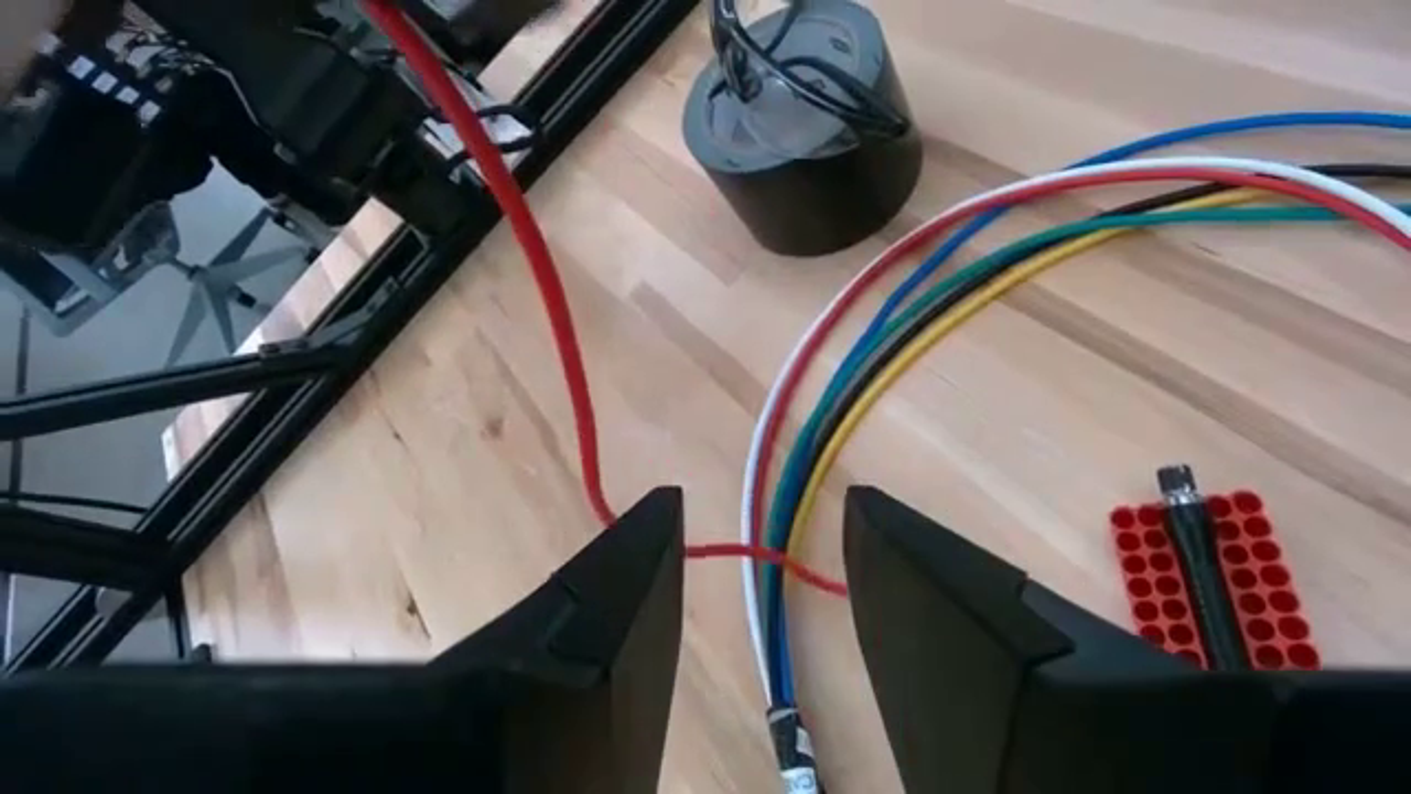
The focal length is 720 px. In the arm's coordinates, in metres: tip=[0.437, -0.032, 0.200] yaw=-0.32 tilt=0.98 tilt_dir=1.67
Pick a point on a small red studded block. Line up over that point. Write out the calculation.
Small red studded block: pixel (1253, 565)
Going straight down, the gripper lands at: (1020, 670)
Error right in the picture ≈ 0.078 m
Error up in the picture ≈ 0.025 m
Picture right, in the arm's axes = (cos(yaw), sin(yaw)) = (cos(-0.32), sin(-0.32)) = (0.949, -0.315)
Picture up, in the arm's axes = (-sin(yaw), cos(yaw)) = (0.315, 0.949)
Move = error right × picture right + error up × picture up = 0.078 × (0.949, -0.315) + 0.025 × (0.315, 0.949) = (0.082, -0.001) m
Goal = tip + move = (0.437, -0.032) + (0.082, -0.001) = (0.519, -0.033) m
Distance to move = √(0.082² + (-0.001)²) = 0.082 m
Lined up before the move (within 0.02 m)? 0.082 ≥ 0.02, so no
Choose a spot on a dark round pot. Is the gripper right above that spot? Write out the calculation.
Dark round pot: pixel (799, 133)
Going straight down, the gripper lands at: (1020, 670)
Error right in the picture ≈ -0.035 m
Error up in the picture ≈ 0.219 m
Picture right, in the arm's axes = (cos(yaw), sin(yaw)) = (cos(-0.32), sin(-0.32)) = (0.949, -0.315)
Picture up, in the arm's axes = (-sin(yaw), cos(yaw)) = (0.315, 0.949)
Move = error right × picture right + error up × picture up = -0.035 × (0.949, -0.315) + 0.219 × (0.315, 0.949) = (0.036, 0.219) m
Goal = tip + move = (0.437, -0.032) + (0.036, 0.219) = (0.473, 0.187) m
Distance to move = √(0.036² + 0.219²) = 0.222 m
Lined up (within 0.02 m)? 0.222 ≥ 0.02, so no
